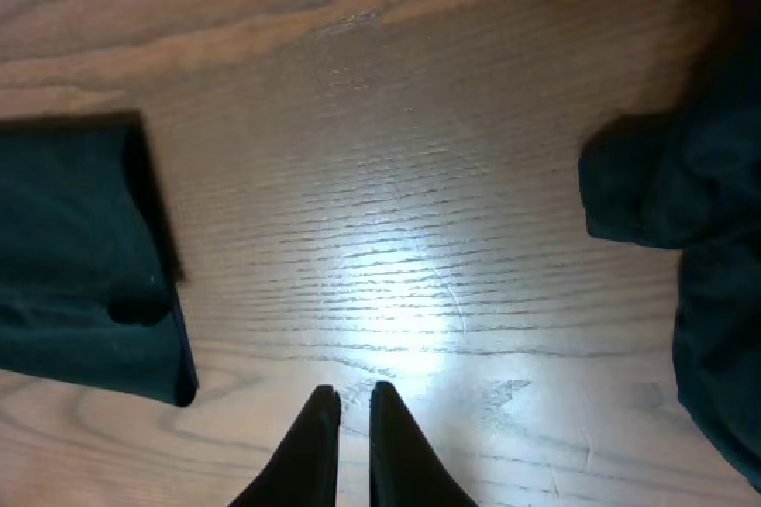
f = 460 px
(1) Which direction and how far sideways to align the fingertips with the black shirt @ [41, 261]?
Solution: 20.1 cm left
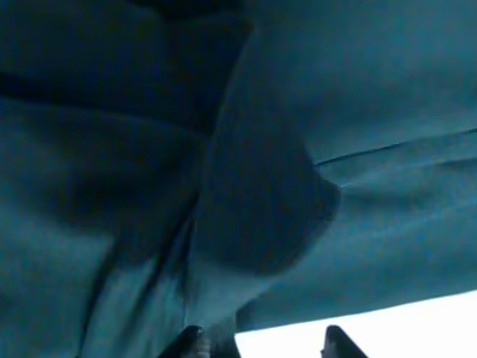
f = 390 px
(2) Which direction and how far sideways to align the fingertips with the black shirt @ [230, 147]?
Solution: 1.1 cm left
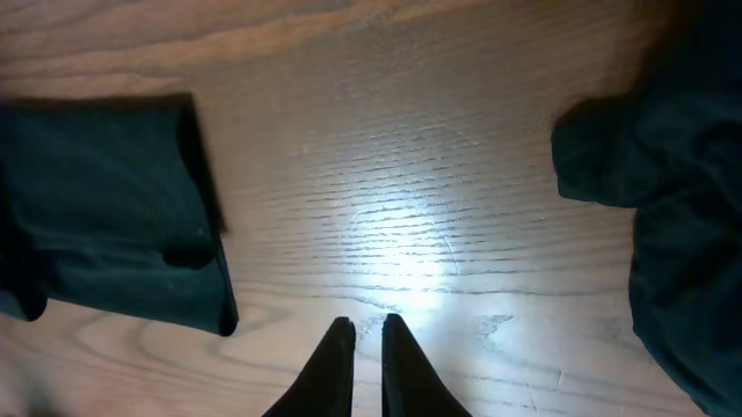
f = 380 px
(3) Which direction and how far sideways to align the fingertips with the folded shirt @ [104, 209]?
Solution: 20.5 cm left
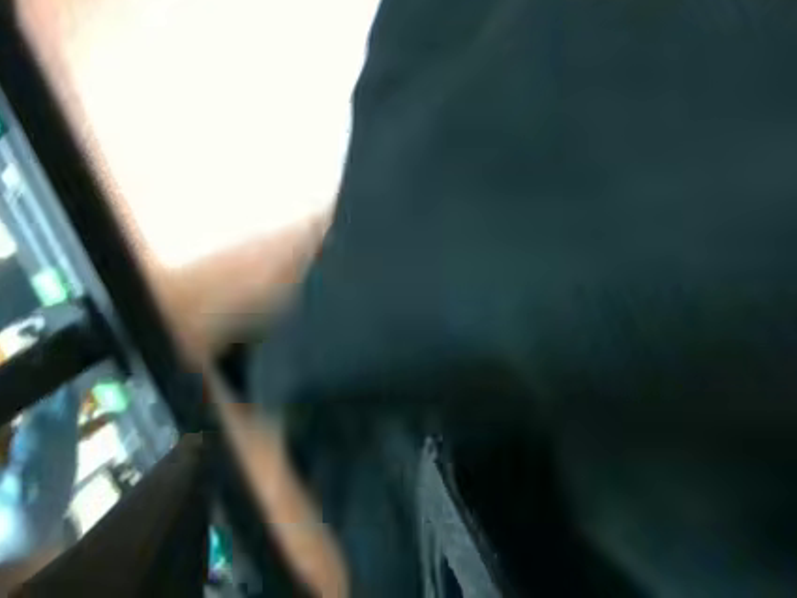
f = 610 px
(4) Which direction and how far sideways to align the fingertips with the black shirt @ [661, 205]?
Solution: 6.2 cm right
